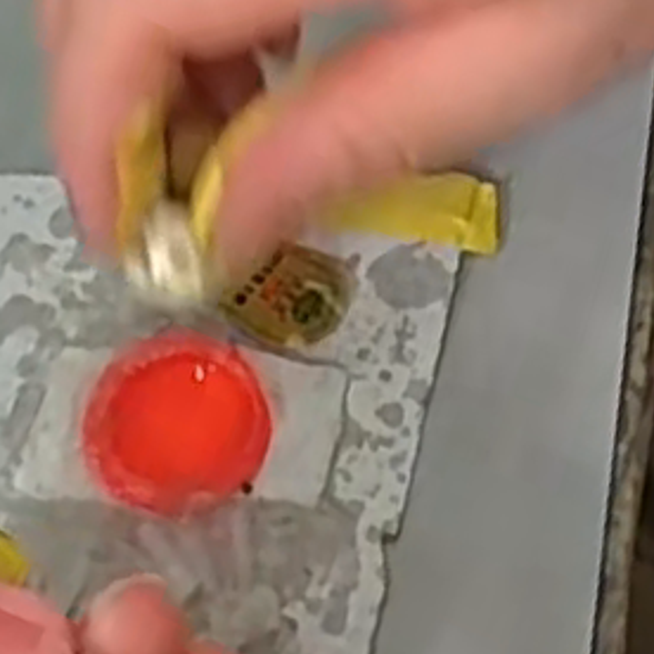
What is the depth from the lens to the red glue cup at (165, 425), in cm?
23.1
